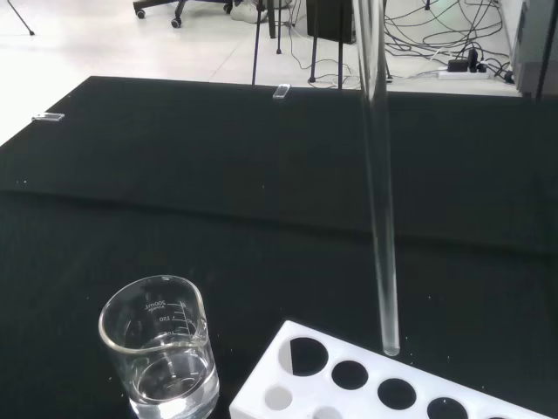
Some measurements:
If you measured straight from the point at (294, 71) to the point at (447, 244) with a ruler, what would you get (centimetres)? That's roughly 218.6 cm.
Quick one: depth of the point at (8, 58) (centimetres)? Roughly 290.9 cm.
Can you tell how far the point at (496, 195) is from the camera (centimetres)? Around 59.4 cm.
Quick one: depth of the point at (447, 244) (centimetres)? The camera is 53.3 cm from the point at (447, 244).
If you measured straight from the point at (8, 58) to the point at (452, 41) with a ruler, what would you get (centimetres)? It's about 240.9 cm.
Depth of the point at (116, 95) from the viewer (centimetres)? It's roughly 85.4 cm from the lens.
